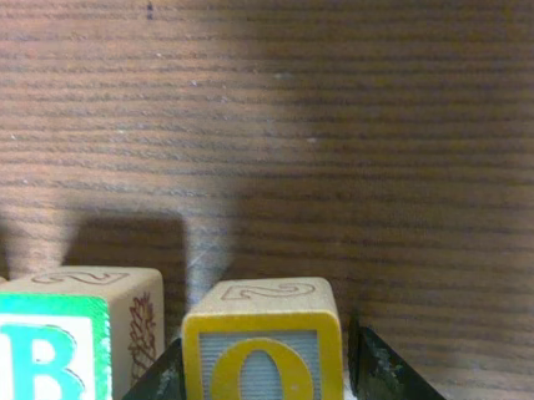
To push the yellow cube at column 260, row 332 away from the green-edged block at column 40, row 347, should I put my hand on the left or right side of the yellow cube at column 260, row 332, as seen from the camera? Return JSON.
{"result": "left"}

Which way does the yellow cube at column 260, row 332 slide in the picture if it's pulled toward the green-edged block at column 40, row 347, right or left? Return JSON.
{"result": "left"}

